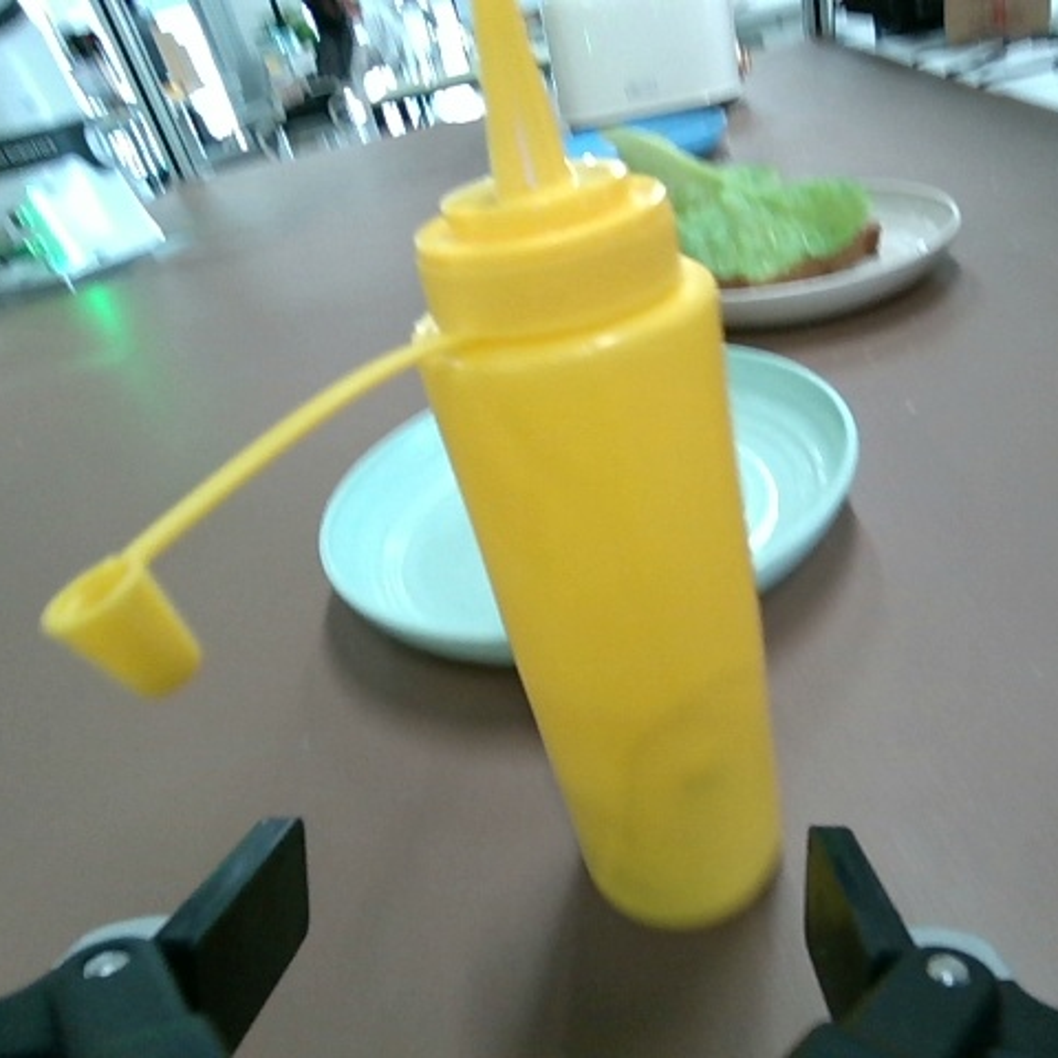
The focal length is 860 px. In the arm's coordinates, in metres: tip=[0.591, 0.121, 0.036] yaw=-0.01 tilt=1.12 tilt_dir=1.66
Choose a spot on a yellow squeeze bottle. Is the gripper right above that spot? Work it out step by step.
Yellow squeeze bottle: pixel (600, 538)
Where the gripper would land: (608, 956)
Offset right in the image ~ 0.022 m
Offset up in the image ~ 0.000 m
Image right, in the arm's axes = (cos(yaw), sin(yaw)) = (cos(-0.01), sin(-0.01)) = (1.000, -0.010)
Image up, in the arm's axes = (-sin(yaw), cos(yaw)) = (0.010, 1.000)
Move = offset right * image right + offset up * image up = 0.022 * (1.000, -0.010) + 0.000 * (0.010, 1.000) = (0.022, 0.000) m
Goal = tip + move = (0.591, 0.121) + (0.022, 0.000) = (0.613, 0.121) m
Length of the move = sqrt(0.022**2 + 0.000**2) = 0.022 m
Lined up (within 0.02 m)? 0.022 >= 0.02, so no
